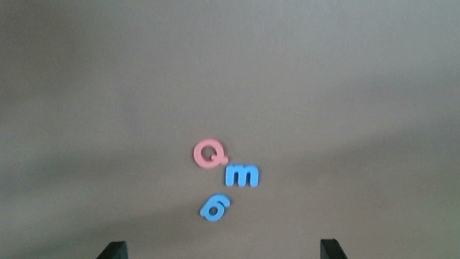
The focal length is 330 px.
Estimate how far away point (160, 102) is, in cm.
35.0
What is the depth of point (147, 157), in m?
0.360
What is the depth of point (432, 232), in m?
0.416
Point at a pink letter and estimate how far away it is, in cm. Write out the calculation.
Position in the image: (219, 158)
Edges: (193, 158), (223, 149)
Size in the image = sqrt((223 - 193)**2 + (158 - 149)**2) = 31 px
Real size ~ 3.4 cm
Distance from the camera = focal length * real size / size in the image = 330 * 3.4 / 31 = 36.2 cm
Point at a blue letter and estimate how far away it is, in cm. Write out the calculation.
Position in the image: (239, 170)
Edges: (225, 175), (258, 175)
Size in the image = 258 - 225 = 33 px
Real size ~ 3.7 cm
Distance from the camera = focal length * real size / size in the image = 330 * 3.7 / 33 = 37.0 cm
